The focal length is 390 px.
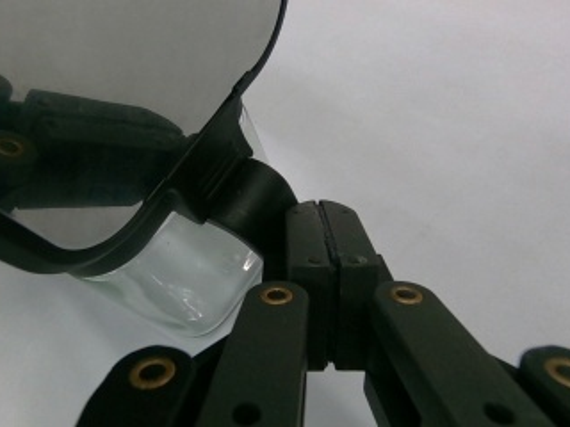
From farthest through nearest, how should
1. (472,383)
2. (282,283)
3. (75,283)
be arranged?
1. (75,283)
2. (282,283)
3. (472,383)

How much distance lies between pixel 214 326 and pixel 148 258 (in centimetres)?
5.1

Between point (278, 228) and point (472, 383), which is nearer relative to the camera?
point (472, 383)

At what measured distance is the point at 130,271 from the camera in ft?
0.59

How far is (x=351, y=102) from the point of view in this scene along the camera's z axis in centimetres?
20.0

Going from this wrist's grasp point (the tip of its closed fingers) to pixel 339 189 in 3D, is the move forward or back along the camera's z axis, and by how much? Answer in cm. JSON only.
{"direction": "forward", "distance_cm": 6.2}

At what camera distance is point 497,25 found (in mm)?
202

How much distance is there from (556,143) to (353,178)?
8.4 cm

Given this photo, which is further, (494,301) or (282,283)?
(494,301)

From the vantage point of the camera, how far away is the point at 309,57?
229mm

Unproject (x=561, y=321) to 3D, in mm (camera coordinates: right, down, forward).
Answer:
(90, 35, 124)

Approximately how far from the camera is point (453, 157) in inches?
6.58

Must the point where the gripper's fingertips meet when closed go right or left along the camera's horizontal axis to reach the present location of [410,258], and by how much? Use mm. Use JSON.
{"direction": "right", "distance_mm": 39}

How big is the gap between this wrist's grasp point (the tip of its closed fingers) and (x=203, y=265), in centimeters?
7.6

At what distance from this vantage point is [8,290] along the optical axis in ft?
0.63

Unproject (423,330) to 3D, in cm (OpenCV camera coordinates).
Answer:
(2.2, 1.9, 6.2)

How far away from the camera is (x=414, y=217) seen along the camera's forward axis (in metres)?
0.16

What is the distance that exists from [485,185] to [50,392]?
19.7cm

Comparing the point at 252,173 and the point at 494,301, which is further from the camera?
the point at 494,301

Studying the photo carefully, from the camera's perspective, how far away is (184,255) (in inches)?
6.98

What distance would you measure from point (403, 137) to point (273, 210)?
0.12m

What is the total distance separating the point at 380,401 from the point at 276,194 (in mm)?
45

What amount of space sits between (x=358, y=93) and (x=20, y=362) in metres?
0.20

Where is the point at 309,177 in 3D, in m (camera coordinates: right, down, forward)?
(0.011, -0.017, 0.182)

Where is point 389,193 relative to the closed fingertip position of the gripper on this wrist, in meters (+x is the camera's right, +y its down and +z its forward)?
(0.036, -0.017, 0.054)

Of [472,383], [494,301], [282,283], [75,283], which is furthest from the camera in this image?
[75,283]

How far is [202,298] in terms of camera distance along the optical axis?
6.43 inches
